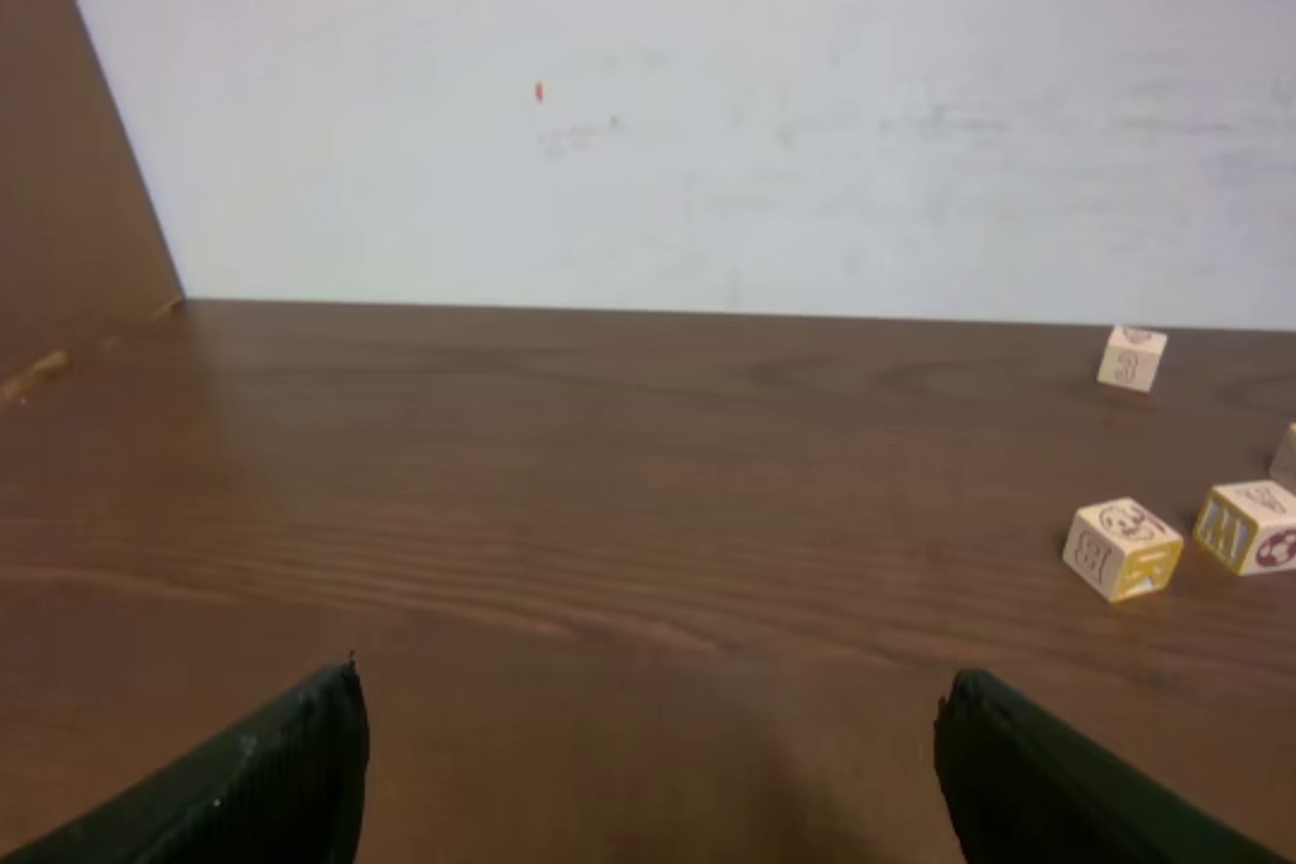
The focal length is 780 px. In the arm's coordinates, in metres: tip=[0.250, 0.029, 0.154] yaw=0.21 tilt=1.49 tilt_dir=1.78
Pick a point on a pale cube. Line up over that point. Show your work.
Pale cube: pixel (1258, 526)
Where the gripper would land: below the picture
Offset right in the picture ≈ 0.257 m
Offset up in the picture ≈ 0.199 m
Picture right, in the arm's axes = (cos(yaw), sin(yaw)) = (cos(0.21), sin(0.21)) = (0.978, 0.208)
Picture up, in the arm's axes = (-sin(yaw), cos(yaw)) = (-0.208, 0.978)
Move = offset right × picture right + offset up × picture up = 0.257 × (0.978, 0.208) + 0.199 × (-0.208, 0.978) = (0.210, 0.248) m
Goal = tip + move = (0.250, 0.029) + (0.210, 0.248) = (0.460, 0.277) m
Length of the move = √(0.210² + 0.248²) = 0.325 m
Lined up before the move (within 0.02 m)? 0.325 ≥ 0.02, so no
